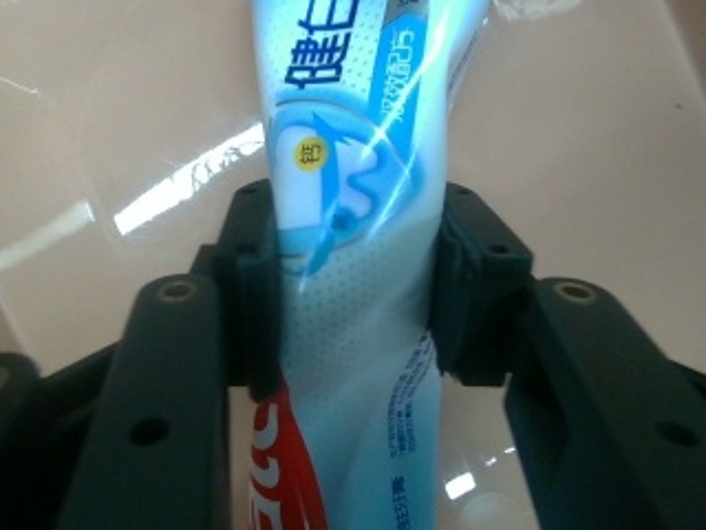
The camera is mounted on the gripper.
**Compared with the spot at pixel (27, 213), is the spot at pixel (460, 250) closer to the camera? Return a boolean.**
true

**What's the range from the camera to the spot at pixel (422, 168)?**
approximately 3.4in

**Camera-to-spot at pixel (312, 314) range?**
approximately 3.4in

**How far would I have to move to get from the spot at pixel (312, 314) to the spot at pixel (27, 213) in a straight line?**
approximately 3.1in

